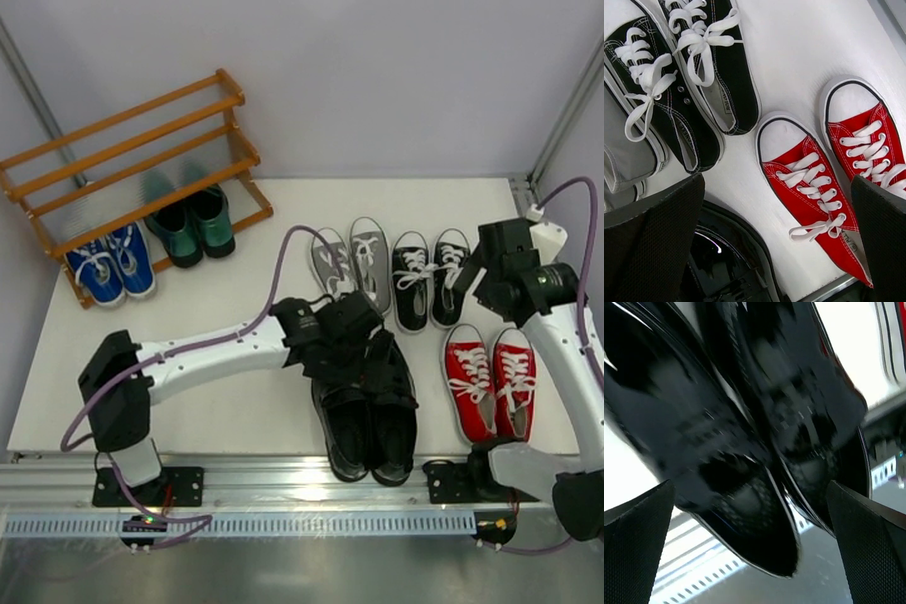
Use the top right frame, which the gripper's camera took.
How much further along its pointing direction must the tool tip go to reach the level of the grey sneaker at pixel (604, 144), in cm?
10.5 cm

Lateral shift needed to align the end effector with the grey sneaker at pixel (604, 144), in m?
left: 0.203 m

